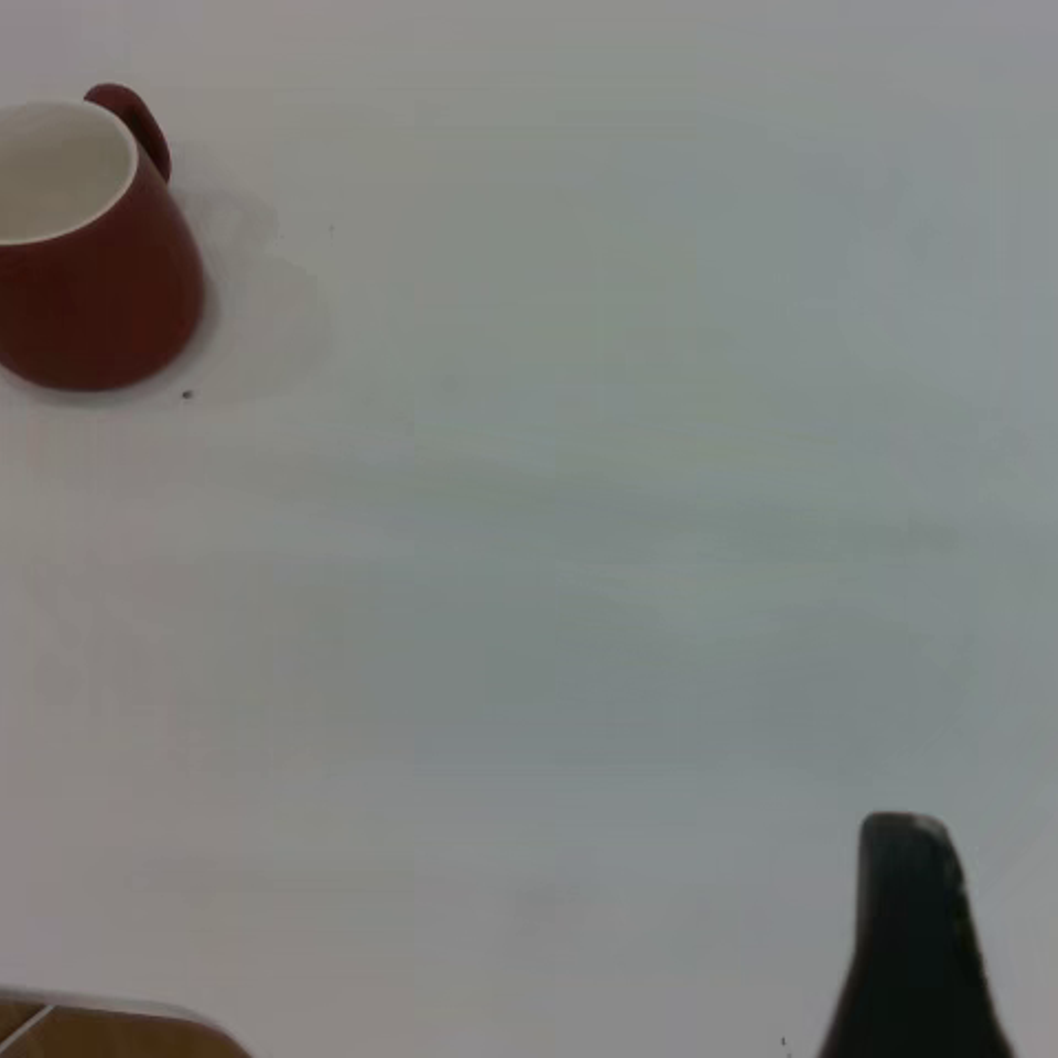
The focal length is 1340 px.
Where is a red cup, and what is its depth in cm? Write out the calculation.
Location: (95, 263)
Endpoints: (98, 87), (98, 389)
Size in the image = 389 − 87 = 302 px
Real size ≈ 12.3 cm
Distance = focal length × real size / size in the image = 1340 × 12.3 / 302 = 54.6 cm
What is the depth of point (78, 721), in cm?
49.2
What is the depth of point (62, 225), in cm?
55.3
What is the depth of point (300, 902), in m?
0.462
